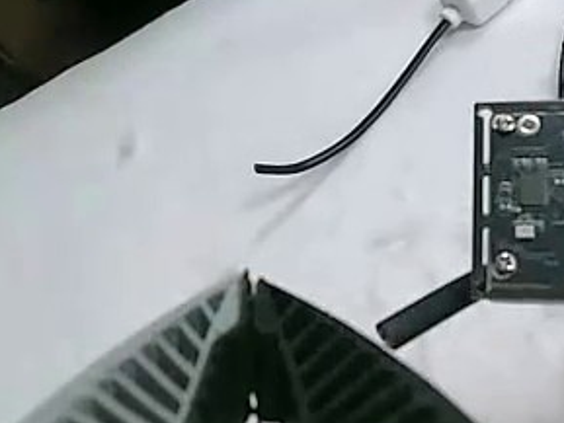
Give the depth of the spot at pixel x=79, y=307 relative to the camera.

About 40.6 cm.

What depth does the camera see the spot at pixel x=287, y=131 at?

About 40.6 cm.

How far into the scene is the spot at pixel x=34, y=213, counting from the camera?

About 45.6 cm.

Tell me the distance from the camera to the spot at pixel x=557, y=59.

About 36.1 cm.

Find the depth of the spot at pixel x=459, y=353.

About 31.4 cm.

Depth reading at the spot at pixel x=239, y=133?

About 42.0 cm.

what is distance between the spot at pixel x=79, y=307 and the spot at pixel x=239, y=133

About 10.7 cm.

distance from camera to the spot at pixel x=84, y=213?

About 43.9 cm.

